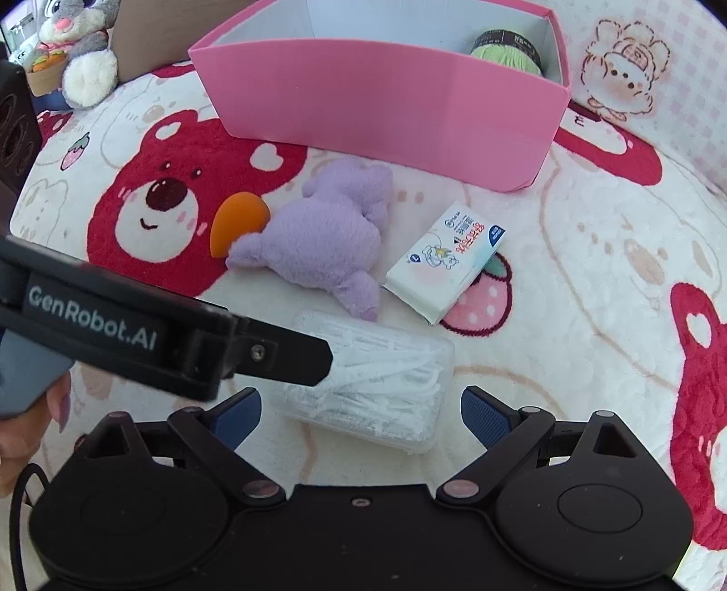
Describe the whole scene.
A gripper reaches over a white cloth printed with red bears and strawberries. In front of it are a clear container of white sticks, a purple plush toy, an orange rounded object and a small white packet. A pink open box with something green inside sits behind them, and a grey and white plush toy is in the top left corner.
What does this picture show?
A black gripper is held over a bear-patterned cloth with a purple plush toy, a small white packet, a clear container, an orange object and a pink open box on it.
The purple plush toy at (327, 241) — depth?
about 19.6 centimetres
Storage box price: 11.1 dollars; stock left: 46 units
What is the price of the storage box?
The storage box costs 11.1 dollars.
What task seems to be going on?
Possibly putting small items into the pink box.
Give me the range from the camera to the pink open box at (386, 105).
about 20.1 centimetres
